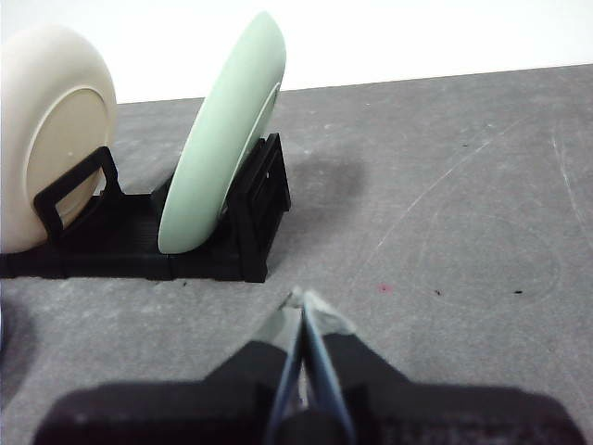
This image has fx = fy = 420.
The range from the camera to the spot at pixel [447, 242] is 34.0 centimeters.
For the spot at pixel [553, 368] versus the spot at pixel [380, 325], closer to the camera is the spot at pixel [553, 368].
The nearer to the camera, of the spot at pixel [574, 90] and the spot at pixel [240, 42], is the spot at pixel [240, 42].
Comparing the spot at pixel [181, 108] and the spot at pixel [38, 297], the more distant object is the spot at pixel [181, 108].
